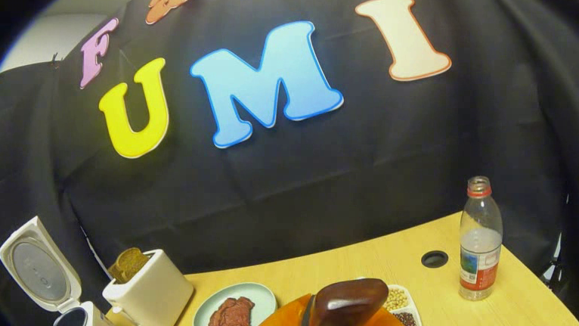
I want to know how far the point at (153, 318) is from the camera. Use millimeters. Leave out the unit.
349

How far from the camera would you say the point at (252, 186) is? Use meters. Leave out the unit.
0.581

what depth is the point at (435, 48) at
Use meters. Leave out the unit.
0.448

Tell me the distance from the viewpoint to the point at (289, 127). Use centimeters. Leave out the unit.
54.5

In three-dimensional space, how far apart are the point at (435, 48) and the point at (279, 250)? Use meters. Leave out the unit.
0.707

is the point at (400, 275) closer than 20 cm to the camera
no

